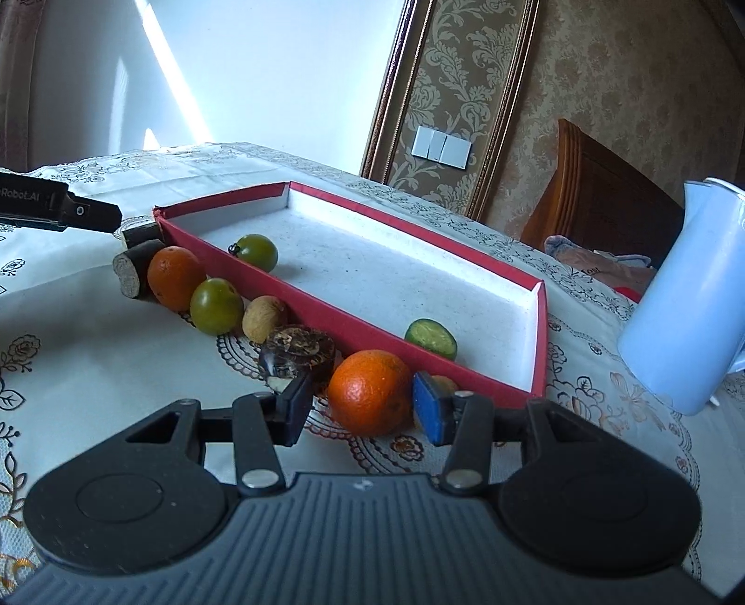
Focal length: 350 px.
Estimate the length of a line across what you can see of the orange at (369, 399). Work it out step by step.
Physical span: about 3.6 cm
Edges: (369, 350), (369, 436)
Span in pixels = 436 - 350 = 86 px
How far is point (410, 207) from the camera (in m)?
0.567
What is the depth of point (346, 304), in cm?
26.1
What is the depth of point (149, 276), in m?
0.193
